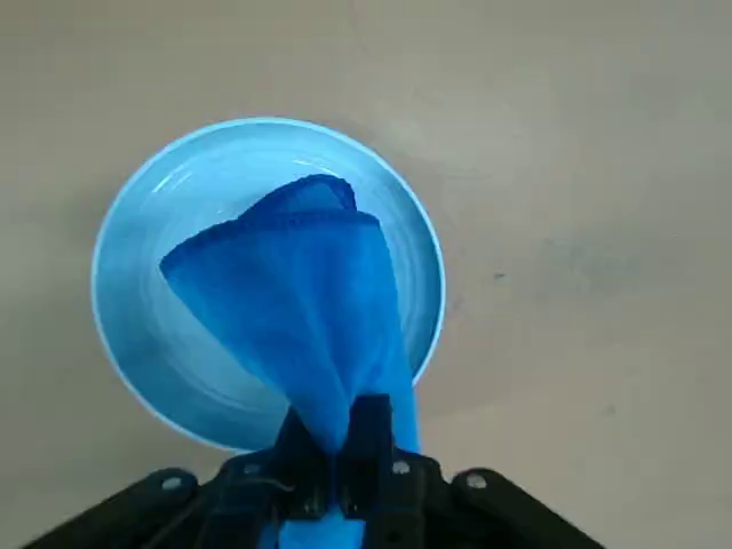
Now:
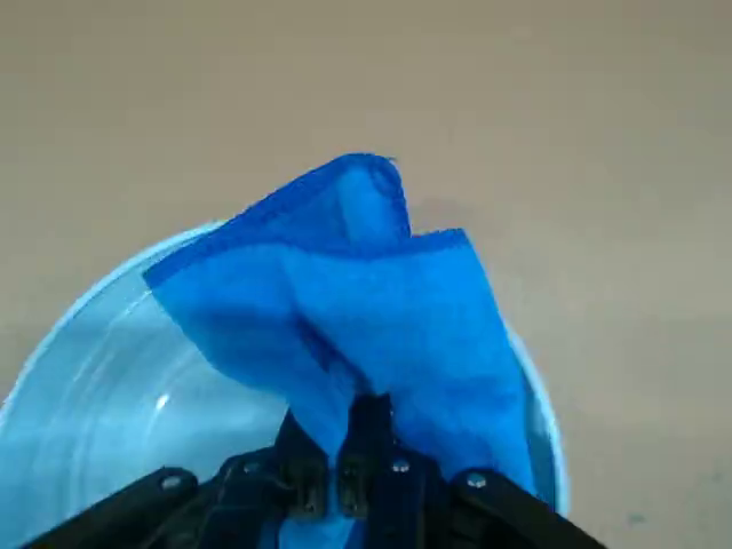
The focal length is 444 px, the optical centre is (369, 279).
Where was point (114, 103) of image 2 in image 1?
[68, 43]
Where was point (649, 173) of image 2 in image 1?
[500, 27]
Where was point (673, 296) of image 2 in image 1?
[519, 125]
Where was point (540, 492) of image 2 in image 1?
[430, 269]
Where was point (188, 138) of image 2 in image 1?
[138, 65]
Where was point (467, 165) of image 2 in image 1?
[358, 47]
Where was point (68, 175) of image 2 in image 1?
[58, 113]
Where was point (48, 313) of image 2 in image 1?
[88, 218]
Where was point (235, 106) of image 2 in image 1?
[166, 29]
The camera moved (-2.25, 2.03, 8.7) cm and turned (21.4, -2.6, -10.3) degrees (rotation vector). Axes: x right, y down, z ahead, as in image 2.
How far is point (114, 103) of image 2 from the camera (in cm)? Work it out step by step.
In image 1: (68, 43)
Lens distortion: small
Corrected for the turn = (68, 43) rotated by (-21.4, 2.6, 10.3) degrees = (158, 191)
Shift in y = 191 − 103 = 88 px
Pixels from centre = 191 − 279 = -88 px
Depth = (focal length × move down − pixels from centre × move ahead) ÷ shift = (444 × 2.03 − (-88) × 8.7) ÷ 88 = (901.32 − (-765.6)) ÷ 88 = 1666.92 ÷ 88 = 18.9 cm
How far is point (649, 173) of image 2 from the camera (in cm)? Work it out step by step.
In image 1: (500, 27)
Lens distortion: small
Corrected for the turn = (500, 27) rotated by (-21.4, 2.6, 10.3) degrees = (531, 238)
Shift in x = 531 − 649 = -118 px
Pixels from centre = 531 − 369 = 162 px
Depth = (focal length × move right − pixels from centre × move ahead) ÷ shift = (444 × (-2.25) − 162 × 8.7) ÷ (-118) = (-999 − 1409.4) ÷ (-118) = -2408.4 ÷ (-118) = 20.4 cm
